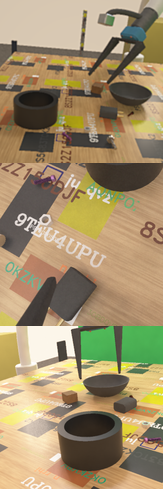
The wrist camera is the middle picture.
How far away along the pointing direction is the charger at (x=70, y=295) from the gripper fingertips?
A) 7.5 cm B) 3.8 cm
B

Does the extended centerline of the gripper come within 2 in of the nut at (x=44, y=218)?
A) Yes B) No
B

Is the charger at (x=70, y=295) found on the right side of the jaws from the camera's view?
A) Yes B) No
B

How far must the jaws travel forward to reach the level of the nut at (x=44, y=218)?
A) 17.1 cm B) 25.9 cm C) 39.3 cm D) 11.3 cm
D

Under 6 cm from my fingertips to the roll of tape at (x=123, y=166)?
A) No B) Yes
A

